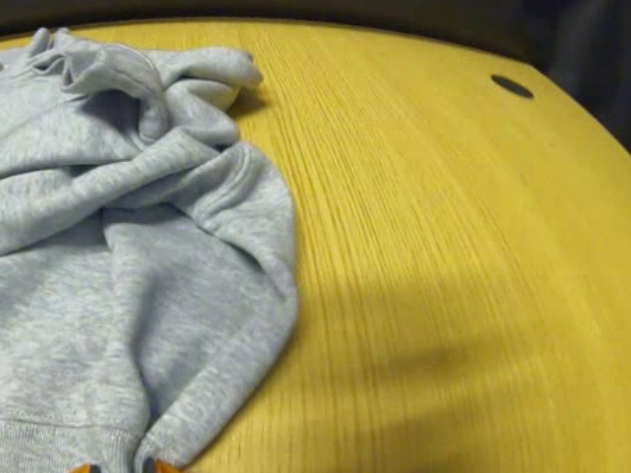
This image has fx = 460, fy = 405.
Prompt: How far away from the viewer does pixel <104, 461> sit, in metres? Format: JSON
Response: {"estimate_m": 0.117}

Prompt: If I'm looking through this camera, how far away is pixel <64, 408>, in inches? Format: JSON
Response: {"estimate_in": 5.1}

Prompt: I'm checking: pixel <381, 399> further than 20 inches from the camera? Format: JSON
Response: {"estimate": false}

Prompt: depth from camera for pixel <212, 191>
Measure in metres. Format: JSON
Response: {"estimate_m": 0.222}

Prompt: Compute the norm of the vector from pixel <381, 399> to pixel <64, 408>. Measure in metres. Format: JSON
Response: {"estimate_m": 0.124}

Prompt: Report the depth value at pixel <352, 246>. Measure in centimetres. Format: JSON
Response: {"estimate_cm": 23.2}

